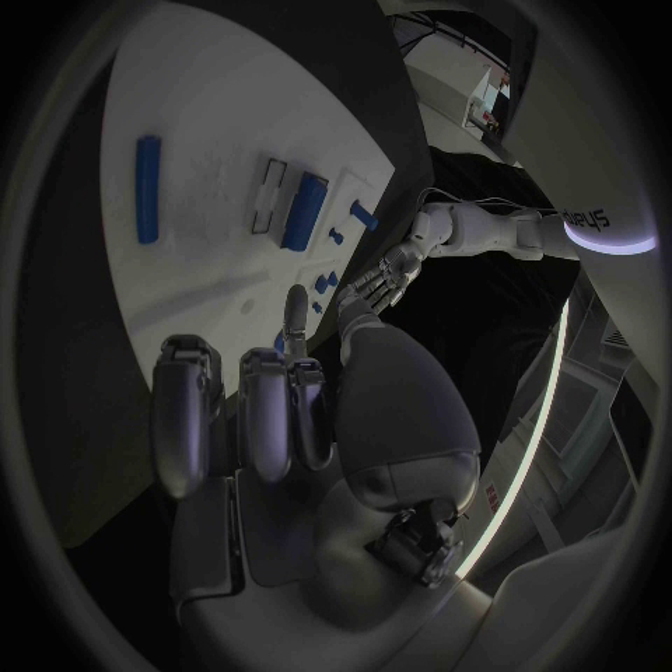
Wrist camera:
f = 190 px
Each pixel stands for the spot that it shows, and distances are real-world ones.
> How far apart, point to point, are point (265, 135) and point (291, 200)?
2.2 inches
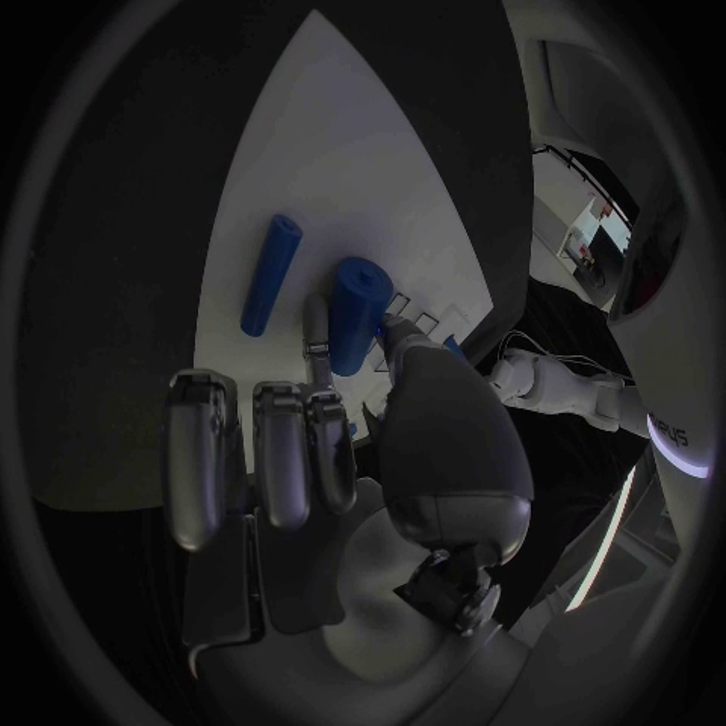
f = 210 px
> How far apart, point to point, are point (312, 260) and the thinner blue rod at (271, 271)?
1.2 inches
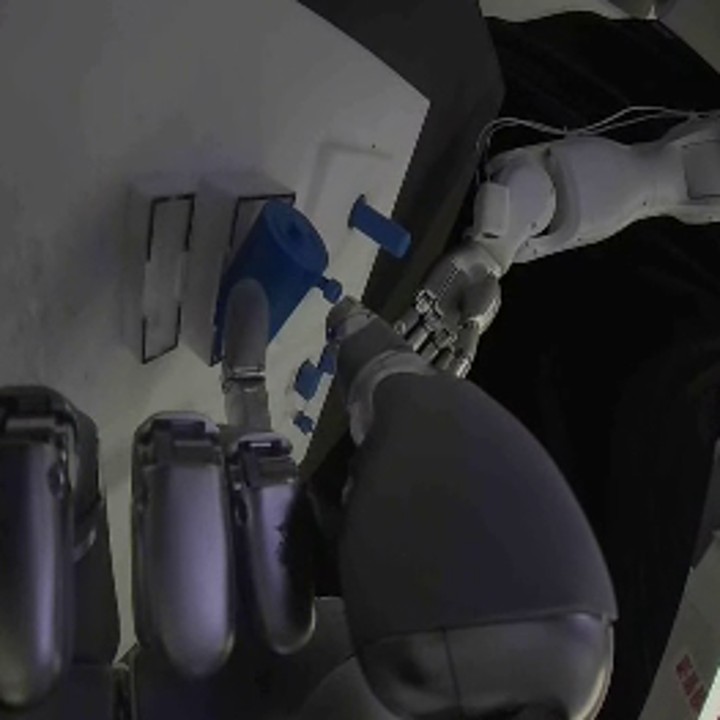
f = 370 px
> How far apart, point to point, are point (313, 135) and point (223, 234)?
3.0 inches
